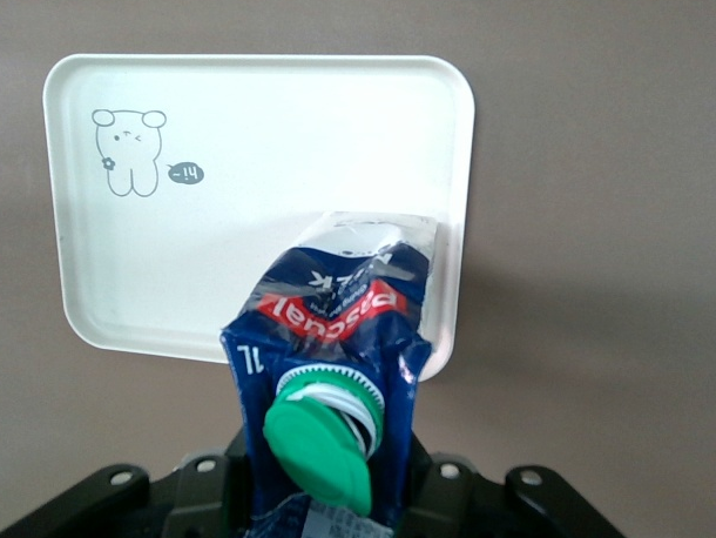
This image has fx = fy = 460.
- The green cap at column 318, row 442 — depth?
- 10.8 centimeters
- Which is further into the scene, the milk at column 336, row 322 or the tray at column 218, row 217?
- the tray
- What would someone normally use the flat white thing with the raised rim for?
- It is normally used for carrying or serving food and other small items.
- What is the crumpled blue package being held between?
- Black gripper jaws
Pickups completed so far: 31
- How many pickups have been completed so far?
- 31 pickups
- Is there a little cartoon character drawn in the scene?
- Yes, there is.
